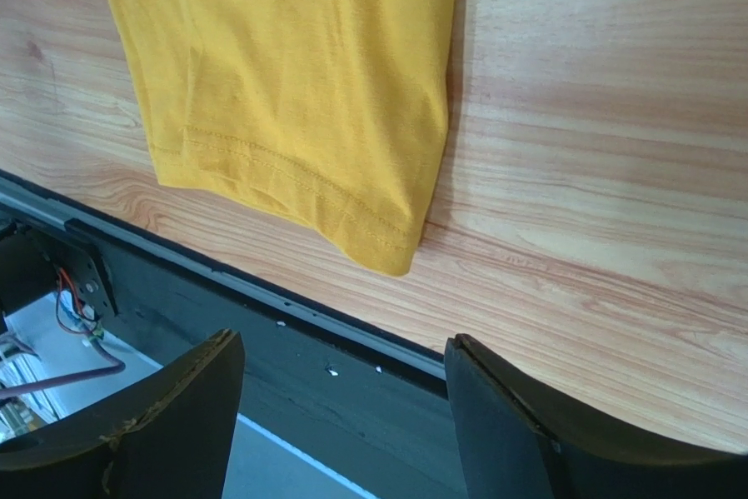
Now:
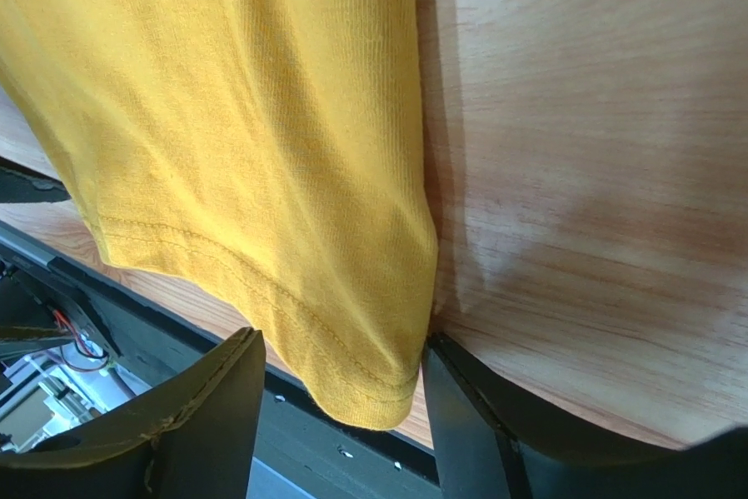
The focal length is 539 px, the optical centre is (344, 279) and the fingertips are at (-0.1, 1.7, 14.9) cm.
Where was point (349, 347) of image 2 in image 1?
[375, 210]
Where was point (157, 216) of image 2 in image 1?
[231, 130]
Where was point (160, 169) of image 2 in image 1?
[245, 91]
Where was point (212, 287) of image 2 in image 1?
[262, 190]
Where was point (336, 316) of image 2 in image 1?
[368, 191]
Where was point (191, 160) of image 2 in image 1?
[276, 80]
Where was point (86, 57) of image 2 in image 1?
out of view
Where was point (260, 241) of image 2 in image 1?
[316, 141]
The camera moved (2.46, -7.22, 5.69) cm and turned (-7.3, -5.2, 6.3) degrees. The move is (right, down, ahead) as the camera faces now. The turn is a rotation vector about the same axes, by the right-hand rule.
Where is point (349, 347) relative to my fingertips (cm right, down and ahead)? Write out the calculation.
In image 1: (375, 210)
Lens distortion: small
Corrected for the turn = (375, 210) rotated by (7.3, 5.2, -6.3) degrees = (414, 132)
Parallax in y = 132 - 347 = -215 px
Pixels from centre = 132 - 279 = -147 px
Depth = (focal length * move down - pixels from centre * move ahead) / parallax = (539 * (-7.22) - (-147) * 5.69) / (-215) = (-3891.58 - (-836.43)) / (-215) = -3055.15 / (-215) = 14.2 cm
Right of the camera = (x - centre x) * depth / focal length = (349 - 344) * 14.2 / 539 = 0.1 cm
Down from the camera = (y - centre y) * depth / focal length = (347 - 279) * 14.2 / 539 = 1.8 cm
From the fingertips = (right, down, depth) - fingertips = (0.1, 1.8, 14.2) - (-0.1, 1.7, 14.9) = (0.2, 0.1, -0.7) cm
Would closing now pinch that exact spot? yes
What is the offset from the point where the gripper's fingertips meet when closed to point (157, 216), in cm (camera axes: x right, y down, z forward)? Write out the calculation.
In image 1: (231, 130)
Lens distortion: small
Corrected for the turn = (231, 130) rotated by (7.3, 5.2, -6.3) degrees = (258, 67)
Parallax in y = 67 - 216 = -149 px
Pixels from centre = 67 - 279 = -212 px
Depth = (focal length * move down - pixels from centre * move ahead) / parallax = (539 * (-7.22) - (-212) * 5.69) / (-149) = (-3891.58 - (-1206.28)) / (-149) = -2685.3 / (-149) = 18.0 cm
Right of the camera = (x - centre x) * depth / focal length = (157 - 344) * 18.0 / 539 = -6.2 cm
Down from the camera = (y - centre y) * depth / focal length = (216 - 279) * 18.0 / 539 = -2.1 cm
From the fingertips = (right, down, depth) - fingertips = (-6.2, -2.1, 18.0) - (-0.1, 1.7, 14.9) = (-6.1, -3.8, 3.1) cm
Would closing now pinch that exact spot? no
